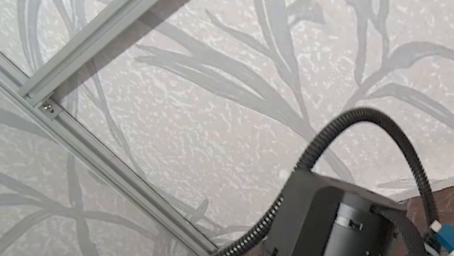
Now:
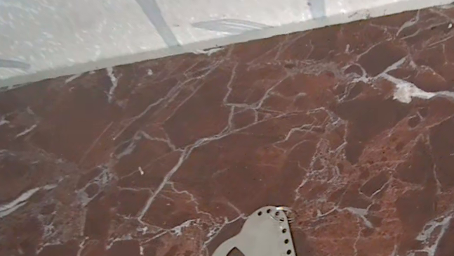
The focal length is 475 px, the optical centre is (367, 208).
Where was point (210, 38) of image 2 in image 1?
[391, 194]
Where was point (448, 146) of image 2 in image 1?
out of view
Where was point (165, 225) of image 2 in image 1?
out of view
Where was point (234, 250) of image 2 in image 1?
out of view
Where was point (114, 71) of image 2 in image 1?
hidden
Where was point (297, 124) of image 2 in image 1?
out of view
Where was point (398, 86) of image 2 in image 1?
out of view
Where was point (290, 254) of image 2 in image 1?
out of view
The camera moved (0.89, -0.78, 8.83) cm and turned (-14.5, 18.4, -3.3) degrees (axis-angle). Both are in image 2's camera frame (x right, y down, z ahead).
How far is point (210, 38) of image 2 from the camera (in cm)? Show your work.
In image 1: (391, 194)
Lens distortion: small, but non-square pixels can throw off triangulation
Depth ≈ 59.0 cm
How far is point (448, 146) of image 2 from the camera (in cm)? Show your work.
In image 1: out of view, so can't triangulate
Depth ≈ 38.8 cm
